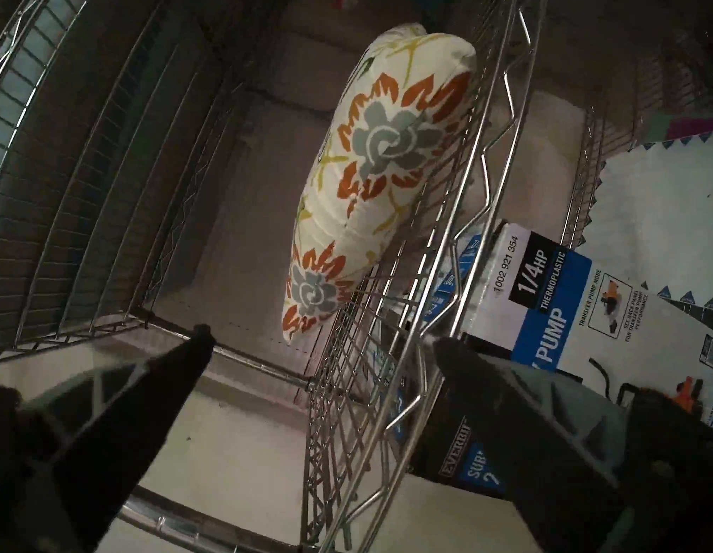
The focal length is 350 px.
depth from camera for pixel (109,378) 7.2 centimetres
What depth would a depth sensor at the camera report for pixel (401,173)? 25.4 centimetres
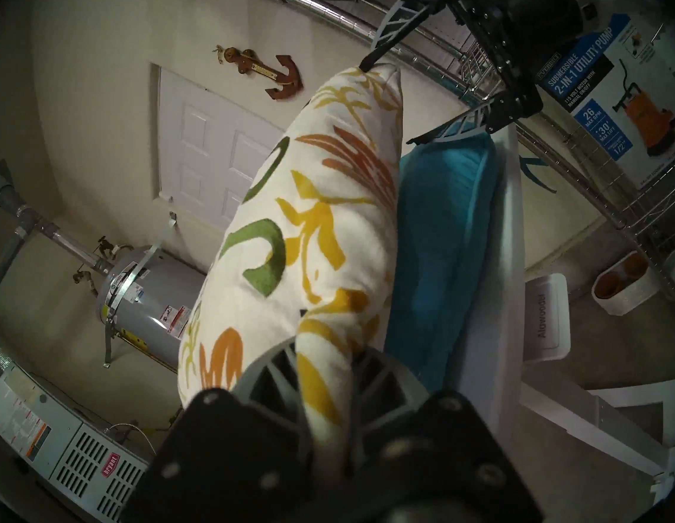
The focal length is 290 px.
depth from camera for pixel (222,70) 100.1 centimetres
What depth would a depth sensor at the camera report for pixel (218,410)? 7.0 centimetres
